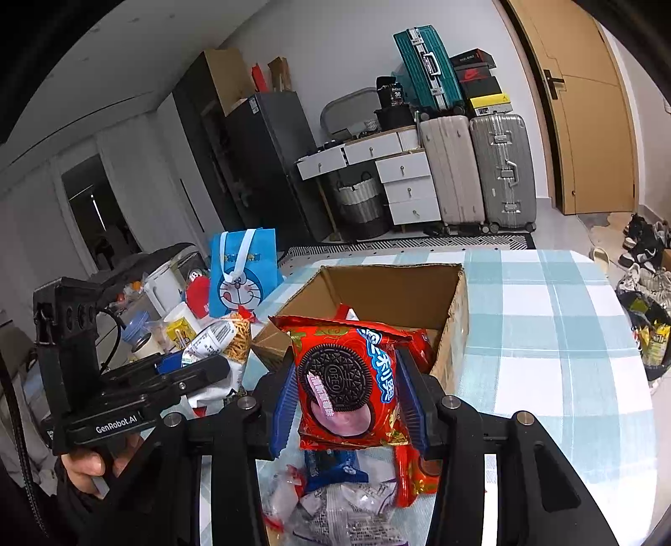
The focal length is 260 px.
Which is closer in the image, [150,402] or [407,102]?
[150,402]

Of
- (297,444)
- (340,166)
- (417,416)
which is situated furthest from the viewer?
(340,166)

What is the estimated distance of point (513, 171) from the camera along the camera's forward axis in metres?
1.15

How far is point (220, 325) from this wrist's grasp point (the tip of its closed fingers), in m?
0.10

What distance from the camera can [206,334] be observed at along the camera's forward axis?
16.6 cm

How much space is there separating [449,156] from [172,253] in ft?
6.65

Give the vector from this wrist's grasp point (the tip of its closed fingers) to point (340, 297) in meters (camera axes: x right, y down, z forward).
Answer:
(-0.012, -0.026, 0.243)

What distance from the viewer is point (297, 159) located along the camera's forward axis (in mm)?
1944

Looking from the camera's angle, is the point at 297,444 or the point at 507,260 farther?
the point at 507,260

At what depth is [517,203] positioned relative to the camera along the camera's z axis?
1.25 metres

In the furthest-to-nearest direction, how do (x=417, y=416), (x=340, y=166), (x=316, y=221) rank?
(x=316, y=221) > (x=340, y=166) > (x=417, y=416)

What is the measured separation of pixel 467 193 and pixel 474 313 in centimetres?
136.7

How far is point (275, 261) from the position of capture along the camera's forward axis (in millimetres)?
632

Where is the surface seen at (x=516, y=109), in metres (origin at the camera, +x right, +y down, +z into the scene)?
(1.230, -1.319, 1.216)

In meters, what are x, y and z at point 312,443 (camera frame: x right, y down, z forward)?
(-0.017, 0.073, 0.108)

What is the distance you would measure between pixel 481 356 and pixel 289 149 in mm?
2106

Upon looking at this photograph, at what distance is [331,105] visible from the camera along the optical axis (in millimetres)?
1770

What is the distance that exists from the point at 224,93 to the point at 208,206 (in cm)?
137.8

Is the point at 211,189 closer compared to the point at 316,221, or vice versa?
the point at 316,221

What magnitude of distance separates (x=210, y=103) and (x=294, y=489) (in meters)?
2.84

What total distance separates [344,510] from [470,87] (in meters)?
1.84

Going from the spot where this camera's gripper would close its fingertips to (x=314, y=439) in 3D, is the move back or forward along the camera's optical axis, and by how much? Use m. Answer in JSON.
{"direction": "back", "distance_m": 0.023}

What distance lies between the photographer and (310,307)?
13.38 inches

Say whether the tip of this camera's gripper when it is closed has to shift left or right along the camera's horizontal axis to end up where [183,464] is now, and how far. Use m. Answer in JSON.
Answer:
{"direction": "left", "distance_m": 0.047}

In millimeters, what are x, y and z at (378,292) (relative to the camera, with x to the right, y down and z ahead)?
(39, 3, 331)

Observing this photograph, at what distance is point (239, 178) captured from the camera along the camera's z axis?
7.183 ft

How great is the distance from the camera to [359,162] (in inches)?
63.42
